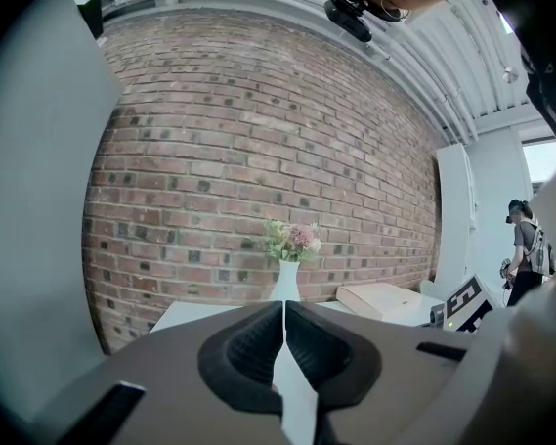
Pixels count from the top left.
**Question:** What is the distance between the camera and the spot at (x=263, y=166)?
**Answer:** 53.2 cm

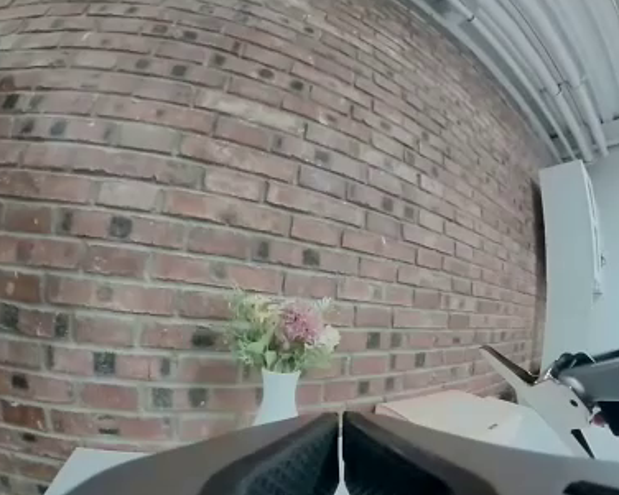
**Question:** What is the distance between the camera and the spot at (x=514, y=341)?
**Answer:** 88.6 cm

